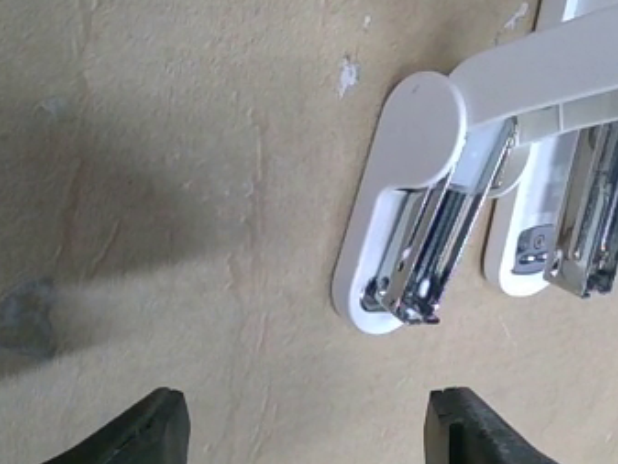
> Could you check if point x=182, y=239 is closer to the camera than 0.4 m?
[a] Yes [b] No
[a] Yes
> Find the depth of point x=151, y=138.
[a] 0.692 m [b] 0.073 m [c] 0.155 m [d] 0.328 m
[c] 0.155 m
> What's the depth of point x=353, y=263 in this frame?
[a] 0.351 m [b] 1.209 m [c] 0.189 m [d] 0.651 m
[c] 0.189 m
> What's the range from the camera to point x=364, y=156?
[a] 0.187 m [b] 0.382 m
[a] 0.187 m
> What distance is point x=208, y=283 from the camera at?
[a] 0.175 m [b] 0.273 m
[a] 0.175 m
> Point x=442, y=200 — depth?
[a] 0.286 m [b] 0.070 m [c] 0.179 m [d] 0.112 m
[c] 0.179 m
